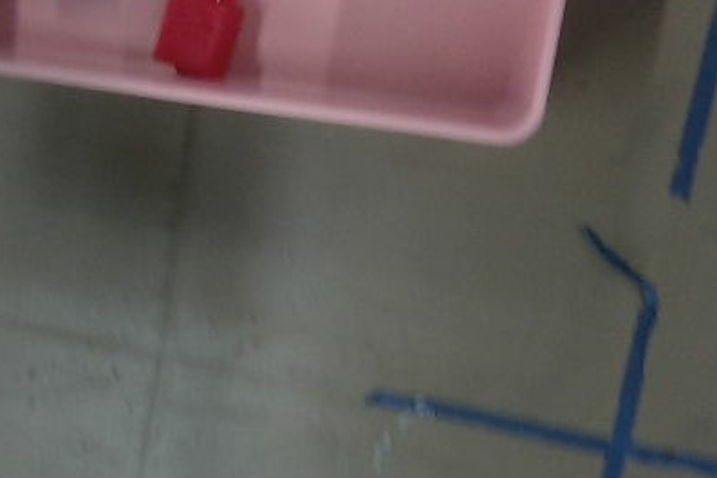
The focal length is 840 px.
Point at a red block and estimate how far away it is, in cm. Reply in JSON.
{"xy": [203, 17], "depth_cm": 42.3}
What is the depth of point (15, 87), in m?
0.478
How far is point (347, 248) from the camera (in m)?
0.448
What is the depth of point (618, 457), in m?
0.432
